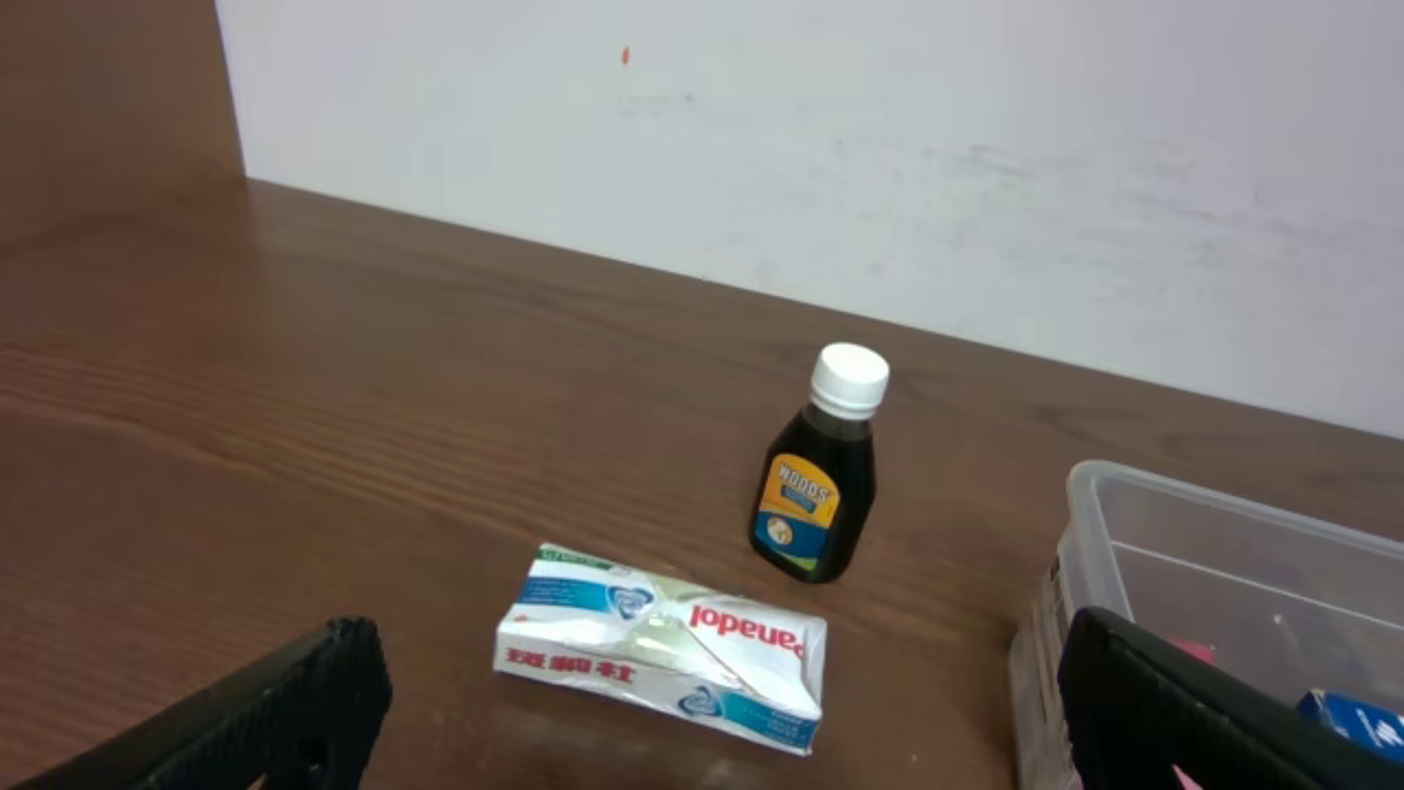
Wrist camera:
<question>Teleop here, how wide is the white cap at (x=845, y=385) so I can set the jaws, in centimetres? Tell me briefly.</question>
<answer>Around 3.0 cm, I'd say.</answer>
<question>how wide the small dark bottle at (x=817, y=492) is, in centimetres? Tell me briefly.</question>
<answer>Probably around 4.6 cm.</answer>
